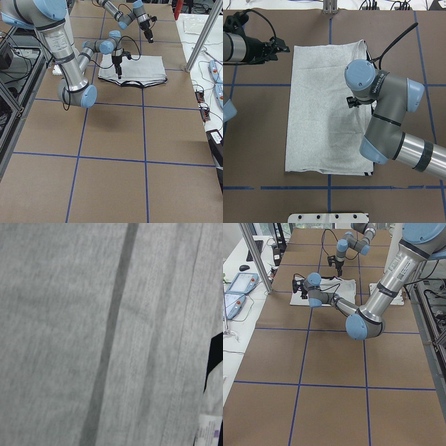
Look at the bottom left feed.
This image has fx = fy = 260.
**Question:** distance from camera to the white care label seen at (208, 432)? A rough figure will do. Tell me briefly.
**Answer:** The white care label seen at (208, 432) appears at a camera distance of 18 centimetres.

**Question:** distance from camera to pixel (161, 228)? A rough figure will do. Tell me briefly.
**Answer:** Pixel (161, 228) appears at a camera distance of 19 centimetres.

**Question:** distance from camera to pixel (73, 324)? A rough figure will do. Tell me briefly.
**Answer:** Pixel (73, 324) appears at a camera distance of 17 centimetres.

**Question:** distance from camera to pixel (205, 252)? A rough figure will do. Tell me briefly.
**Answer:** Pixel (205, 252) appears at a camera distance of 19 centimetres.

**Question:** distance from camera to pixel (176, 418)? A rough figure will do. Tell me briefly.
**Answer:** Pixel (176, 418) appears at a camera distance of 17 centimetres.

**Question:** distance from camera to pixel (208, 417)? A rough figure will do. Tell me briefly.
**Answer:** Pixel (208, 417) appears at a camera distance of 18 centimetres.

